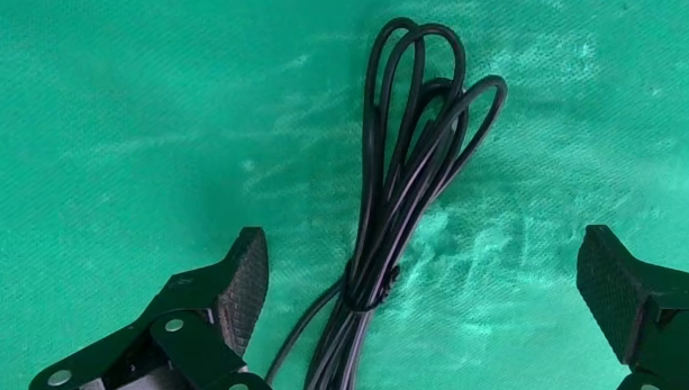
Prompt: I need the actual distance from pixel (272, 273) to pixel (491, 380), not the on-screen one. In meters, please.
Response: 0.095

Prompt: Give me the depth of pixel (272, 273). In meters, please.
Response: 0.169

Prompt: Report the depth value at pixel (491, 380). In meters, please.
Response: 0.184

